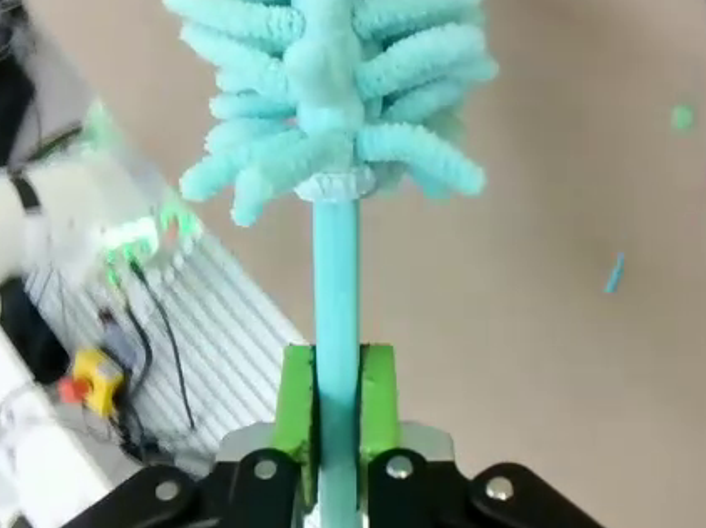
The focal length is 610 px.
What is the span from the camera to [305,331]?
522mm

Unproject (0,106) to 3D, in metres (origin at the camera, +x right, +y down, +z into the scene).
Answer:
(-1.223, -0.536, 1.789)

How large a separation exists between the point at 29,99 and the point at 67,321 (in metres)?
1.37

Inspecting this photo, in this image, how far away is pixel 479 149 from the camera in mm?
415

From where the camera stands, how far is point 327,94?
99 millimetres

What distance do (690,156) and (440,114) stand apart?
0.32 m

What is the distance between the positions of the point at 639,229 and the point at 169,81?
41.8 centimetres

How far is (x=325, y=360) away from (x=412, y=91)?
59 millimetres

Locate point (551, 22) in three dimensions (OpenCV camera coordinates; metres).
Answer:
(0.135, -0.160, 0.367)

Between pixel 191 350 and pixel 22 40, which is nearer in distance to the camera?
pixel 191 350

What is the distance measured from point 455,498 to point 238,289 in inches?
25.33

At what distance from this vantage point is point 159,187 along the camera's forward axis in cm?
72.4

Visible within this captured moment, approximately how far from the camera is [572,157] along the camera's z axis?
15.20 inches

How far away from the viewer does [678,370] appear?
1.269 ft

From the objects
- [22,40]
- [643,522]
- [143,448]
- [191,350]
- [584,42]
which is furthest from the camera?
[22,40]

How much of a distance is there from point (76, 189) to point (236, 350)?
0.924ft

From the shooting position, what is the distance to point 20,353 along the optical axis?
0.97m

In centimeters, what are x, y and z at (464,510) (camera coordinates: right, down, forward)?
(1.9, 4.2, 9.6)

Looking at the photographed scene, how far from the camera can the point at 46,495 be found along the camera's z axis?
3.022 feet

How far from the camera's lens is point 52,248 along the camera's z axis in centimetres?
62.8

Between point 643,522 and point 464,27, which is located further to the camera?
point 643,522

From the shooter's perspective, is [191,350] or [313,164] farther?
[191,350]

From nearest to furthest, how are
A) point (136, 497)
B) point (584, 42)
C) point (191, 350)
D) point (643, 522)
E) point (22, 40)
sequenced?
point (136, 497)
point (584, 42)
point (643, 522)
point (191, 350)
point (22, 40)
